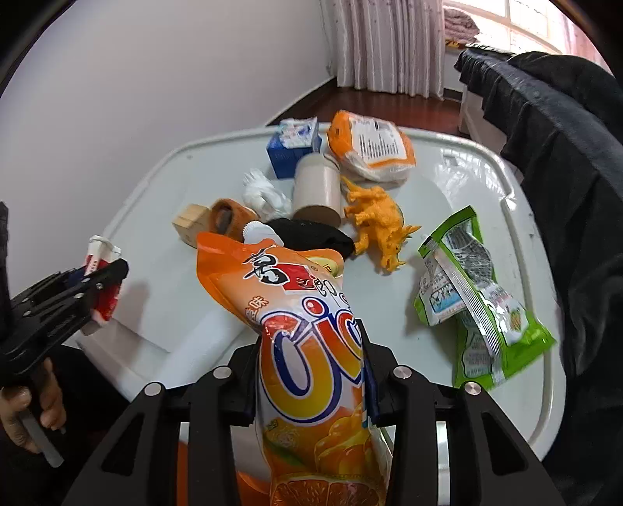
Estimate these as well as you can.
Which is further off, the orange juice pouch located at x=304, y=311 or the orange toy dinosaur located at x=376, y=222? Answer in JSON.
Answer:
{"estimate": "orange toy dinosaur"}
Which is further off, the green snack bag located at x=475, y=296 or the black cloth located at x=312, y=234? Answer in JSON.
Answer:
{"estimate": "black cloth"}
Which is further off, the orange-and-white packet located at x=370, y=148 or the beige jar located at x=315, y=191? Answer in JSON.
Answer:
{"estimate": "orange-and-white packet"}
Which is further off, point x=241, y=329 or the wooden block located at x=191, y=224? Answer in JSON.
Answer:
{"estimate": "wooden block located at x=191, y=224"}
